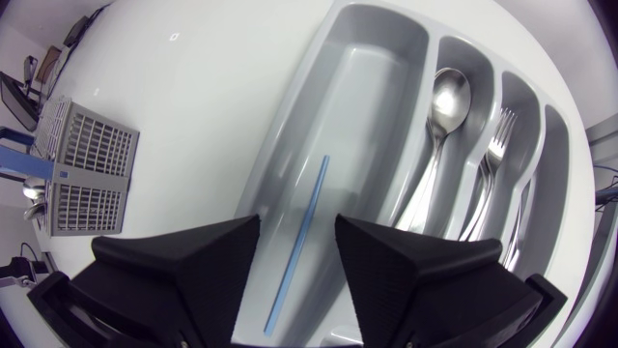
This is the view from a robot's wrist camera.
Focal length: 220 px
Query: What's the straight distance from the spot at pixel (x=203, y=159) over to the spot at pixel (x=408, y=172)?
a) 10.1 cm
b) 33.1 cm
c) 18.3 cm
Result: c
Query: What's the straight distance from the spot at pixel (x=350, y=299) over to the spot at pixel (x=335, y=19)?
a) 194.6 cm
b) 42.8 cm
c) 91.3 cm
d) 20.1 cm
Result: d
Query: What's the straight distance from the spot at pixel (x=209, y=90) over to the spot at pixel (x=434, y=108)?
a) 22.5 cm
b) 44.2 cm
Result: a
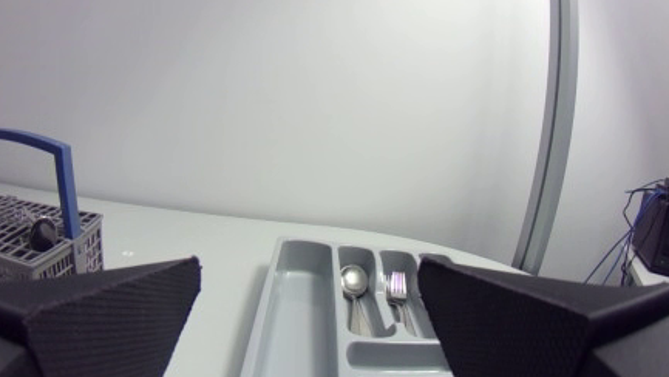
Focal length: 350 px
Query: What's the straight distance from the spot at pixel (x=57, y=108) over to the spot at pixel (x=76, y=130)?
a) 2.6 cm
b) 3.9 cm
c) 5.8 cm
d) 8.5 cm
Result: d
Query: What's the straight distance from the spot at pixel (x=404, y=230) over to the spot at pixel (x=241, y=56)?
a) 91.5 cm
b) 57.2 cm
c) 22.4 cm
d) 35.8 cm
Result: b
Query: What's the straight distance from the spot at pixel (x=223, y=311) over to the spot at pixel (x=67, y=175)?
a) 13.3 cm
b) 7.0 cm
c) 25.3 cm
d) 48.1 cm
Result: c
